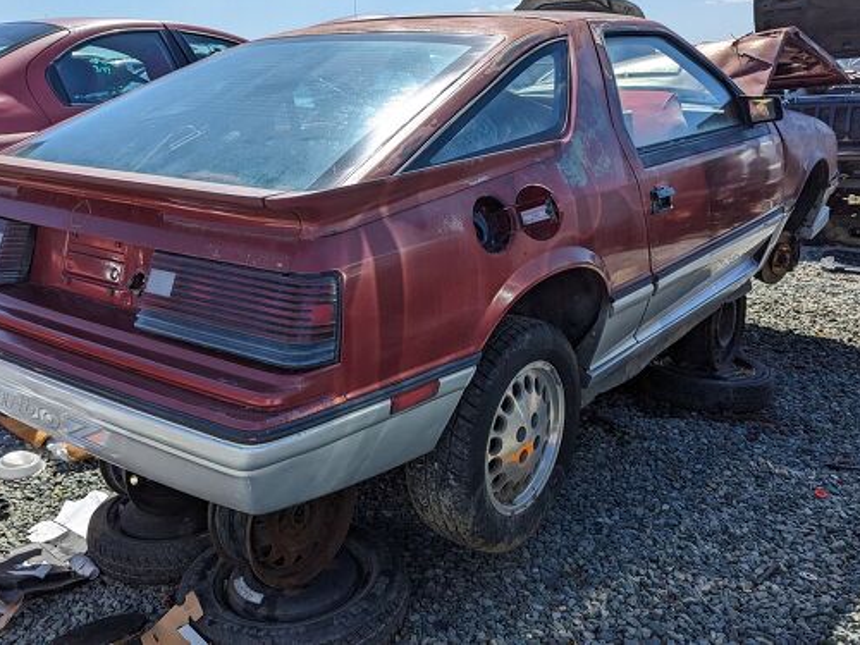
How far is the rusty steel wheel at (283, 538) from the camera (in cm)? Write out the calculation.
Endpoints: (208, 529), (355, 512)
Physical size ≈ 37.9 cm
Size in the image = √((355 − 208)² + (529 − 512)²) = 148 px
Focal length ≈ 850 px
Depth = focal length × physical size / size in the image = 850 × 37.9 / 148 = 217.7 cm
